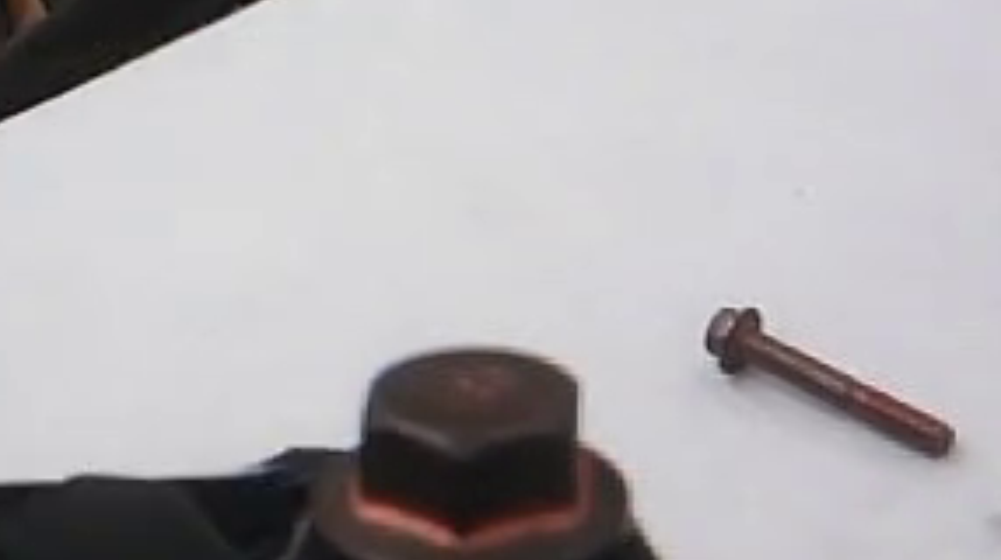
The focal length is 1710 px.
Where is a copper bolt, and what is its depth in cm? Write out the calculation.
Position in the image: (740, 341)
Edges: (713, 325), (936, 457)
Size in the image = sqrt((936 - 713)^2 + (457 - 325)^2) = 259 px
Actual size: about 7.2 cm
Distance from the camera = focal length * actual size / size in the image = 1710 * 7.2 / 259 = 47.5 cm
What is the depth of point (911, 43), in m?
0.599
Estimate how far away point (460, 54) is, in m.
0.662
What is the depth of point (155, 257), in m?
0.608
